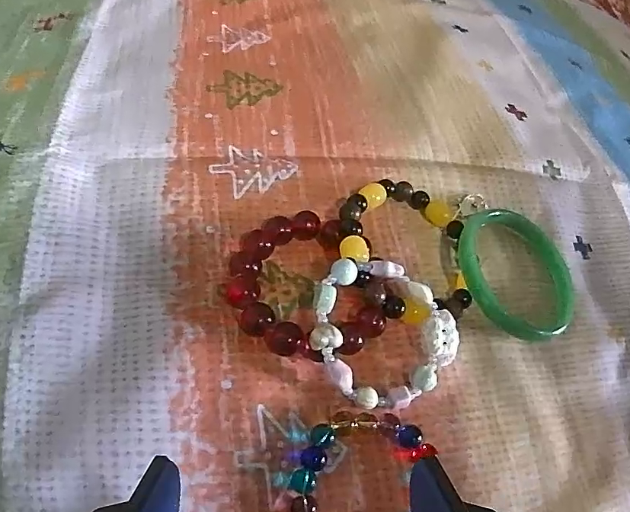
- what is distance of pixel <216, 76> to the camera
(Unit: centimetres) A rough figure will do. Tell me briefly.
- I'd say 27 centimetres.
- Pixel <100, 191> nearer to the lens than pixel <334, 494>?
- no
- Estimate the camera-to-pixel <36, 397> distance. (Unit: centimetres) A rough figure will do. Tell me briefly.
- Approximately 15 centimetres.
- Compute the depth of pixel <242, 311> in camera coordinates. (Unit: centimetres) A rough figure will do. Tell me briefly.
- It's roughly 18 centimetres from the lens.
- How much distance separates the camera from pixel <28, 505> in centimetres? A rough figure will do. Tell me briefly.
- Maybe 12 centimetres.
